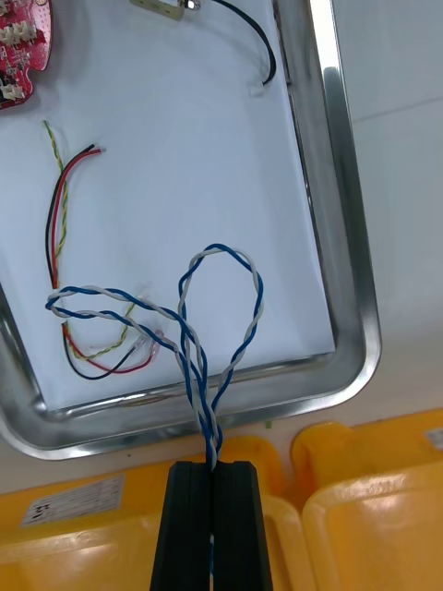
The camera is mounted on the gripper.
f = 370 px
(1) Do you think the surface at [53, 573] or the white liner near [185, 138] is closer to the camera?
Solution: white liner near [185, 138]
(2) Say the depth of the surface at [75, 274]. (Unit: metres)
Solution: 0.243
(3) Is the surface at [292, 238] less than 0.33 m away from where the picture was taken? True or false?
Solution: True
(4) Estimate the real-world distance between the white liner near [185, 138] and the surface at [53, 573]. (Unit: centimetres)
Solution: 37.2
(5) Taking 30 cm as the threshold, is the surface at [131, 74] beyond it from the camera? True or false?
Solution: False
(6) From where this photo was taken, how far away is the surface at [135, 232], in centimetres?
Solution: 23.4
